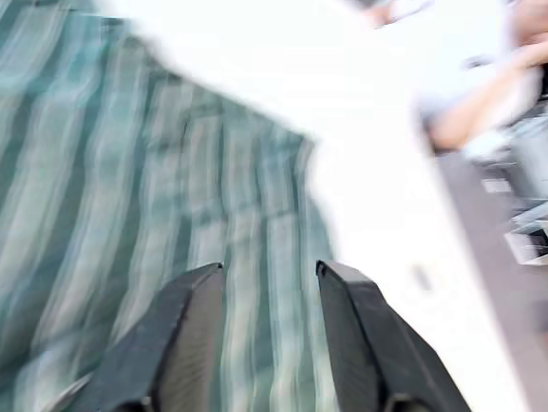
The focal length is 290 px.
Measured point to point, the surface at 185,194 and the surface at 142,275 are 7 centimetres apart.
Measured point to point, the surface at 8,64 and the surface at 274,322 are 25 centimetres apart.
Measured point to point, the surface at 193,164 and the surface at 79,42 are 13 centimetres apart.
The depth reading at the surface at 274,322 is 20 centimetres.
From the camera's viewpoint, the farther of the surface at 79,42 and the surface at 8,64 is the surface at 79,42.
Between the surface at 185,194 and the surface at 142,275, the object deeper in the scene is the surface at 185,194.
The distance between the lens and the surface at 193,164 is 24 centimetres.
